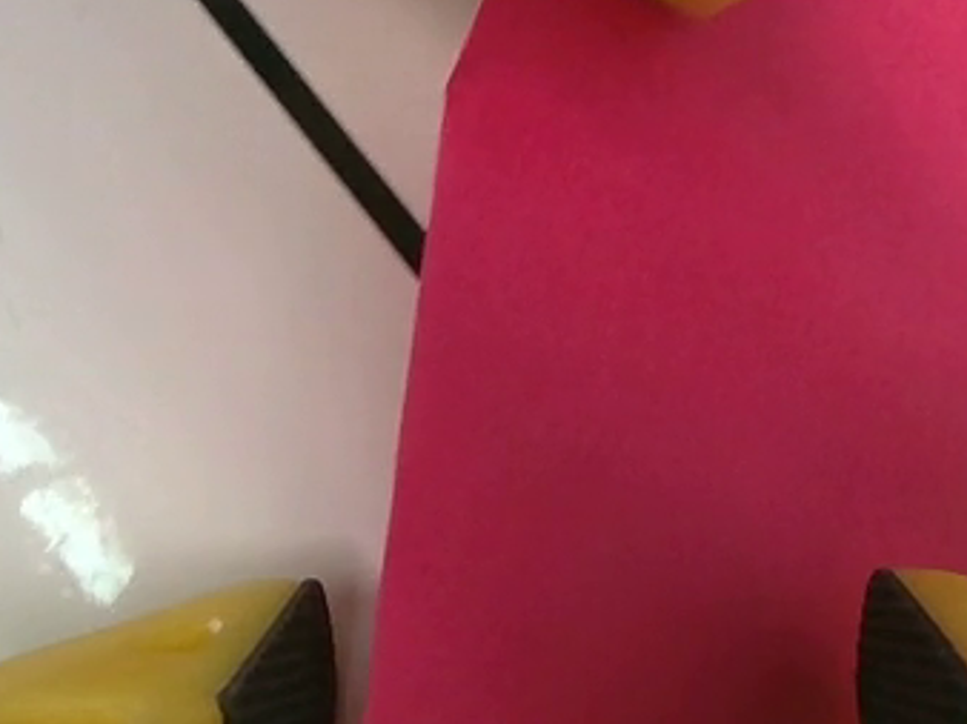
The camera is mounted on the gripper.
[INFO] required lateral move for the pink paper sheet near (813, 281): right
